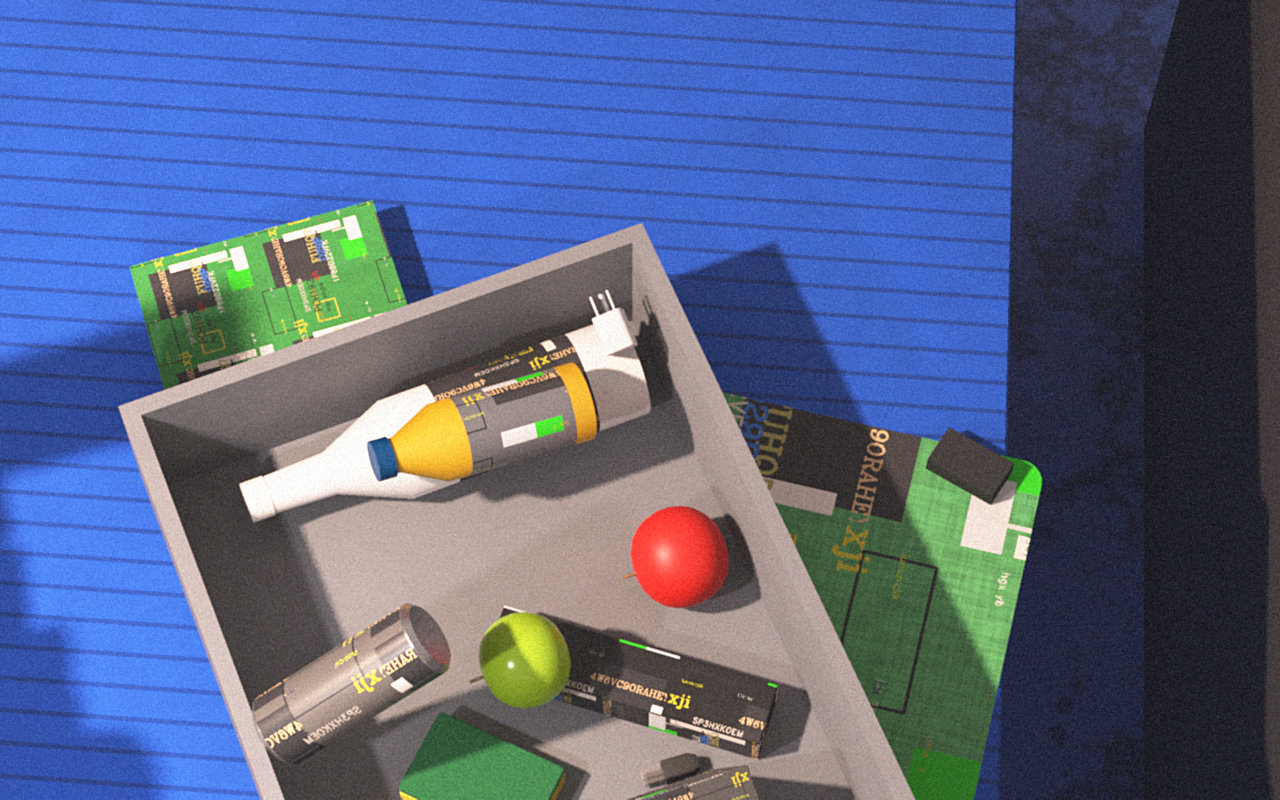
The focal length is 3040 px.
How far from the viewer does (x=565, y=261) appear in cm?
220.2

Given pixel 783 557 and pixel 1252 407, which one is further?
pixel 1252 407

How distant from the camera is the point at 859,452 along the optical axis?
2265 mm

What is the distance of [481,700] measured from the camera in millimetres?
2170

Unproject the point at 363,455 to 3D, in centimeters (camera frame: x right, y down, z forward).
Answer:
(-19.9, 4.0, 218.9)

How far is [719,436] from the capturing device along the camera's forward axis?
215.1 cm

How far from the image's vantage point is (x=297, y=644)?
2.190 m

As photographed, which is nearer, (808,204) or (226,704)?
(226,704)

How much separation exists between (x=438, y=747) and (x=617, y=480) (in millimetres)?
254

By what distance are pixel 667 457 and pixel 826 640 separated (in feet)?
0.828

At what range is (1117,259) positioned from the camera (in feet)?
11.119

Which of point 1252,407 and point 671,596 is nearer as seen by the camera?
point 671,596

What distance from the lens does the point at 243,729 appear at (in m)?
2.035

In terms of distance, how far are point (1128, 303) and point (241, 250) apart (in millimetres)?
1350

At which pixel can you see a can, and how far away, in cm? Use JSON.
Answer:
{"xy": [351, 684], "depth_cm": 200.4}

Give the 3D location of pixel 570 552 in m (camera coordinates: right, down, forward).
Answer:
(-0.051, 0.112, 2.224)

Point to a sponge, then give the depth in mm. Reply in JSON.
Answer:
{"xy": [477, 767], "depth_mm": 2121}

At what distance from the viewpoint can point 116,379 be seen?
2293 millimetres

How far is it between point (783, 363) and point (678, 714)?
12.28 inches
